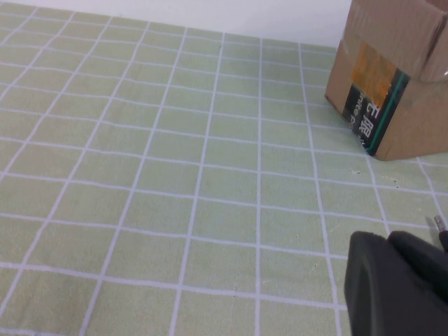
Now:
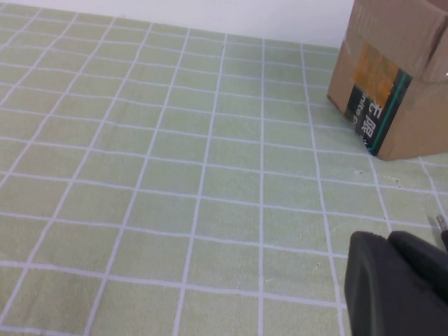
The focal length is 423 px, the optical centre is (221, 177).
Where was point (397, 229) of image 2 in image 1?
[396, 230]
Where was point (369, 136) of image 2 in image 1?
[367, 136]
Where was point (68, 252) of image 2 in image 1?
[64, 253]
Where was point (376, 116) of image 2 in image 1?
[373, 116]
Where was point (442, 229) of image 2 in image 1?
[439, 230]
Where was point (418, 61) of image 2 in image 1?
[416, 61]
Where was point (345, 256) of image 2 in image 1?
[343, 257]
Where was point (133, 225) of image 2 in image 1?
[129, 225]
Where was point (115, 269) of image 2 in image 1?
[110, 270]
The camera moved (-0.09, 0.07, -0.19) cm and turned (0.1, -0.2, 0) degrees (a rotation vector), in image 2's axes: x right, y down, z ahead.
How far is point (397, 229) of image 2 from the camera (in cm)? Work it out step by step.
Same point in image 1: (396, 230)
Lens distortion: small
Without the rotation = (396, 230) rotated by (-0.1, 0.2, 0) degrees = (398, 231)
Parallax in y = 231 - 229 = 2 px, too small to triangulate
Depth ~ 31.8 cm
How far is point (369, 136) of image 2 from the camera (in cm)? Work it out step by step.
Same point in image 1: (367, 136)
Lens distortion: small
Without the rotation = (367, 136) rotated by (-0.1, 0.2, 0) degrees = (369, 137)
Parallax in y = 137 - 136 = 1 px, too small to triangulate
Depth ~ 37.6 cm
